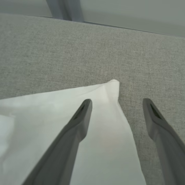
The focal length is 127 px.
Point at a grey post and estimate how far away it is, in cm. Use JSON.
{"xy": [63, 10], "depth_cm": 43.4}
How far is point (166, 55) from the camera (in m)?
0.157
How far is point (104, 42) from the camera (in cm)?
15.7
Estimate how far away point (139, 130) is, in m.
0.124
